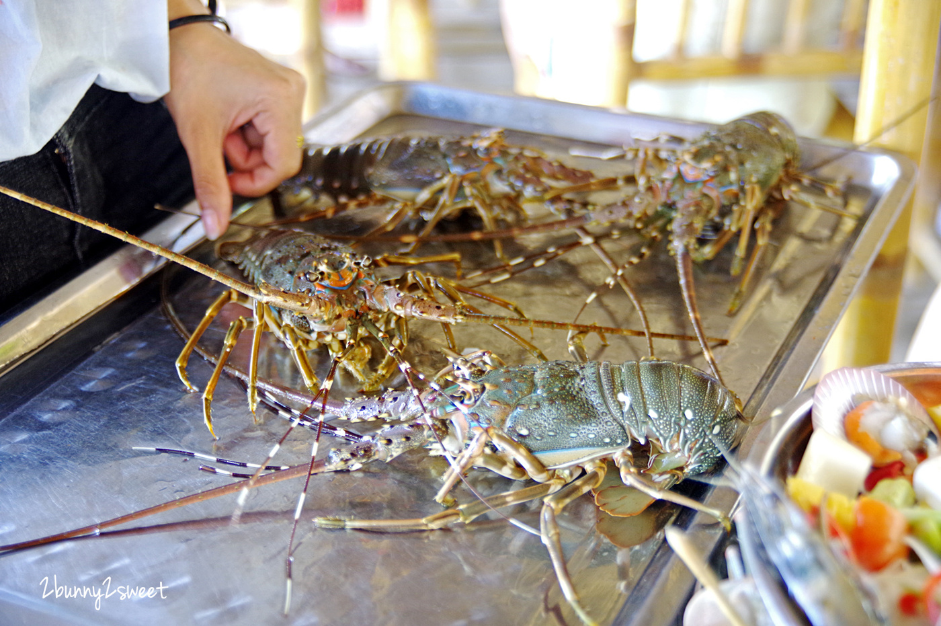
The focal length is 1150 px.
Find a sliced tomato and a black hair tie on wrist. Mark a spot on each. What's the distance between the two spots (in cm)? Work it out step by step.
Sliced tomato: at (877, 534), depth ≈ 63.0 cm
Black hair tie on wrist: at (200, 19), depth ≈ 97.5 cm
Offset in the image plane ≈ 58.2 cm
Depth offset = 97.5 − 63.0 = 34.5 cm
Total distance = √(offset in the image plane² + depth offset²) = √(58.2² + 34.5²) = 67.7 cm
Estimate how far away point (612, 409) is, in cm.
75.8
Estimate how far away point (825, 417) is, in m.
0.69
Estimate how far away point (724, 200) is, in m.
1.02
